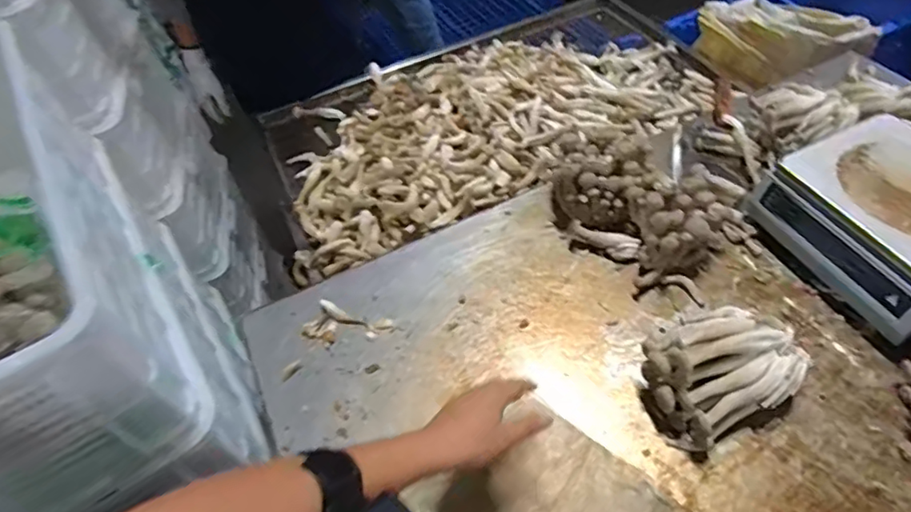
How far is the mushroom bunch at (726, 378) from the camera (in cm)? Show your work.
Edges: (652, 414), (789, 327)
Physical span ≈ 18.4 cm
Span in the image = sqrt((789 - 652)^2 + (414 - 327)^2) = 162 px
Focal length ≈ 570 px
Distance from the camera = focal length * physical span / span in the image = 570 * 18.4 / 162 = 64.7 cm
